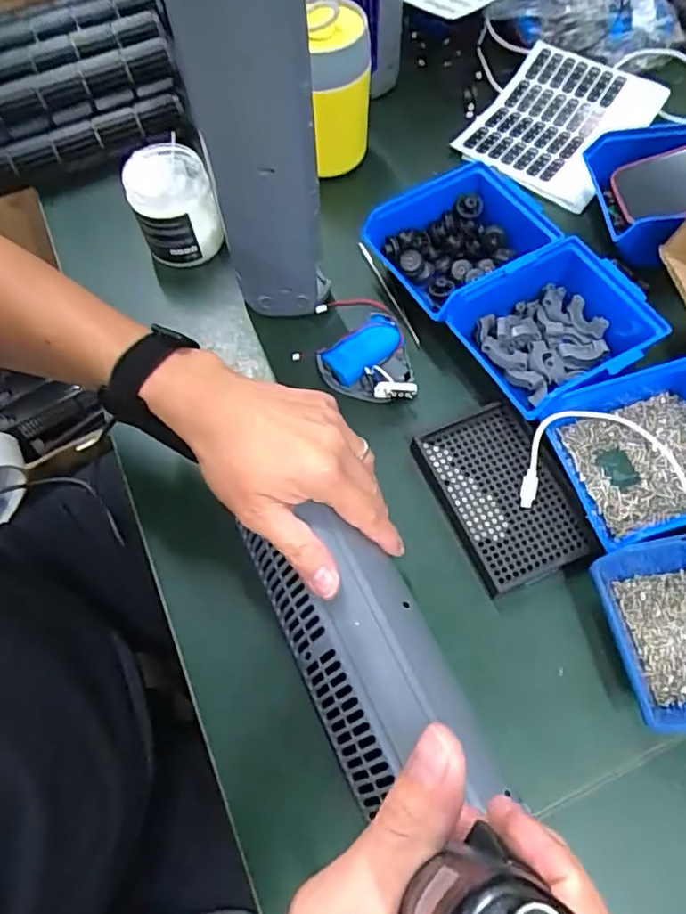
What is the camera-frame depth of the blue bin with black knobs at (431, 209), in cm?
52.1
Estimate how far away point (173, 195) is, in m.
0.516
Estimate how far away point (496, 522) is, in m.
0.438
